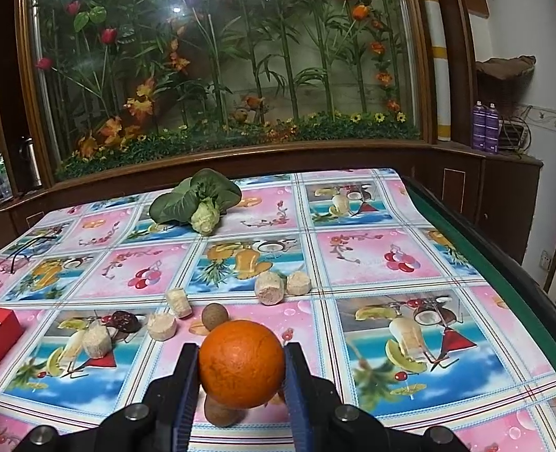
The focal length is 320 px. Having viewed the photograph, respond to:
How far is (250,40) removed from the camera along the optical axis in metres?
1.186

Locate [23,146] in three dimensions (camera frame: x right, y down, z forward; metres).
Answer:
(-1.284, -0.474, 1.234)

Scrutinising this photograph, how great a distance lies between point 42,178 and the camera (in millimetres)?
1237

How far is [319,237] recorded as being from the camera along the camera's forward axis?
0.407m

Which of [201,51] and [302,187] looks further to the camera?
[201,51]

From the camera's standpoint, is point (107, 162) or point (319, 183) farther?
point (107, 162)

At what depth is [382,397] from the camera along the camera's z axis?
0.579ft

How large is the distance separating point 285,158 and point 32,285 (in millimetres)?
1050

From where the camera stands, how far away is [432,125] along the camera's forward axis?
4.071 feet

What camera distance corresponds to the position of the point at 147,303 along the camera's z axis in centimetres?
28.9

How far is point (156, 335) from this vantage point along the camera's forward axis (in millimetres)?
235

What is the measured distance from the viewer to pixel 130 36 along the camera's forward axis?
3.626 ft

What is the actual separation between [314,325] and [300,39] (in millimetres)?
1307

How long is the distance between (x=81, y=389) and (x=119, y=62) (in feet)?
4.621

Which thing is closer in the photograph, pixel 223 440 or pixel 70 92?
pixel 223 440

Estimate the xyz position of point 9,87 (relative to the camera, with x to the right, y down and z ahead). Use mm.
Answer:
(-1367, -822, 1131)

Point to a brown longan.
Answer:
[222, 411]

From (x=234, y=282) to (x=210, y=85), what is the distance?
1.167 metres
